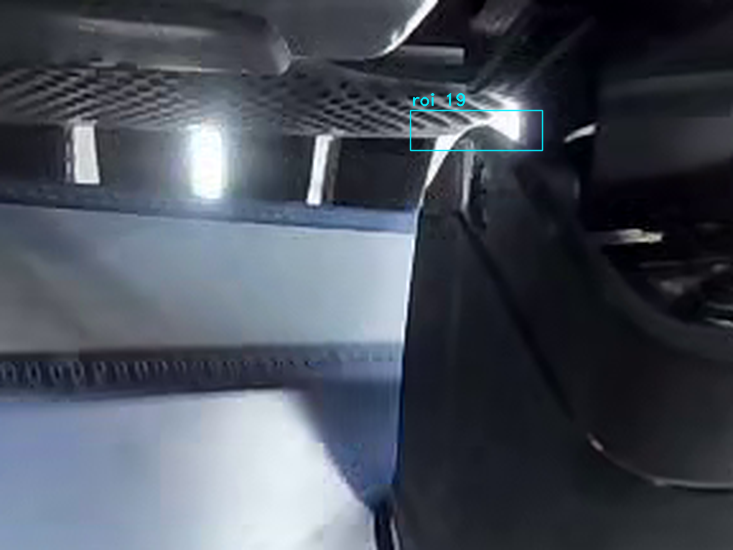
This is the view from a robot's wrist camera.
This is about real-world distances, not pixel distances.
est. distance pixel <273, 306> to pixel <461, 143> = 3 cm
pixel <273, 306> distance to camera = 9 cm
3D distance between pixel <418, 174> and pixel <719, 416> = 7 cm
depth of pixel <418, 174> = 12 cm
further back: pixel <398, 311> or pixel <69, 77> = Pixel <398, 311>
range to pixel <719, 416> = 6 cm
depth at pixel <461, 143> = 7 cm
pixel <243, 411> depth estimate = 8 cm
